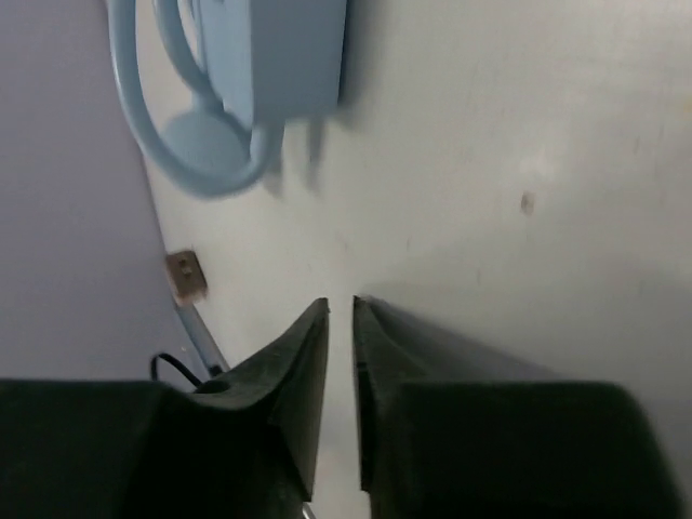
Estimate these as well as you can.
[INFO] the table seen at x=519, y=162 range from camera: 8.1 centimetres.
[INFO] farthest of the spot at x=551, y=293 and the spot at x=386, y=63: The spot at x=386, y=63.
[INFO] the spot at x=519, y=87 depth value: 7.6 centimetres.
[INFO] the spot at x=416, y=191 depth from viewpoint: 10.8 centimetres.
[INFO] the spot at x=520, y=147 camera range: 7.9 centimetres.
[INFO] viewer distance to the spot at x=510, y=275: 9.0 centimetres.
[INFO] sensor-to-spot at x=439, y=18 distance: 8.7 centimetres.
